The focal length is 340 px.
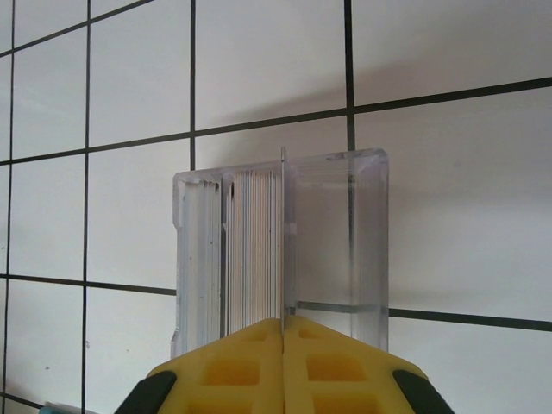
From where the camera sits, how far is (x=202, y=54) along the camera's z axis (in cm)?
21.4

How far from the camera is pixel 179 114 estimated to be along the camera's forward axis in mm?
219

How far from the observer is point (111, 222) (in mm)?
242

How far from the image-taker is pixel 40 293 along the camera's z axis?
0.274m

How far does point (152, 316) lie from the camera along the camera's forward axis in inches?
8.78

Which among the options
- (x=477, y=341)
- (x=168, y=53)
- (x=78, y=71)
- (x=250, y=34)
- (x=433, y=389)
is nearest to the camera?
(x=433, y=389)

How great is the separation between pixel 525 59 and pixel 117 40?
9.89 inches

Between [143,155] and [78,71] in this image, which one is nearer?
[143,155]

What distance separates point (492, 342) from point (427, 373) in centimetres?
3.1

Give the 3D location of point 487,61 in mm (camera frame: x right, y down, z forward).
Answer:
(93, -66, 148)

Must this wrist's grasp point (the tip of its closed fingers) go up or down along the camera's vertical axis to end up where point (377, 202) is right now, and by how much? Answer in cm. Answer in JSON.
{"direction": "up", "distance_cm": 3.8}

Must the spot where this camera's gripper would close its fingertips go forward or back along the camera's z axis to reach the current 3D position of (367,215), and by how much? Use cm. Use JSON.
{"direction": "forward", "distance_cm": 7.4}

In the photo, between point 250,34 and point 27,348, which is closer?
point 250,34

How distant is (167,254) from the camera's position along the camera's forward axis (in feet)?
0.720

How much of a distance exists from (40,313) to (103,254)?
8.8 cm

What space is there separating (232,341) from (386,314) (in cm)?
10.9

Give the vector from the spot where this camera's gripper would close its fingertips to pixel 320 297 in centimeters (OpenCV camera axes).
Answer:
(2.1, 1.0, 8.3)

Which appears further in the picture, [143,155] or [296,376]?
[143,155]

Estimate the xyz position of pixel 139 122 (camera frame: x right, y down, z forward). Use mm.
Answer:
(-94, -61, 234)

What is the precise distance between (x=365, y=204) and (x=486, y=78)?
7.6cm

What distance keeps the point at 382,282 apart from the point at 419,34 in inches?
4.70

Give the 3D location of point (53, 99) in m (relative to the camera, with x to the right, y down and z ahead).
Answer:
(-0.182, -0.091, 0.275)

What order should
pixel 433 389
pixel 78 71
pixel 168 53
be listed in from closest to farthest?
pixel 433 389, pixel 168 53, pixel 78 71

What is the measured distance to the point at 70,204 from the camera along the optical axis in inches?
10.29

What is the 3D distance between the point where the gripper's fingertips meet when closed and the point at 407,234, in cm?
9.3

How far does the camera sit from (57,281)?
0.870ft

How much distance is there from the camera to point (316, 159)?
0.175m
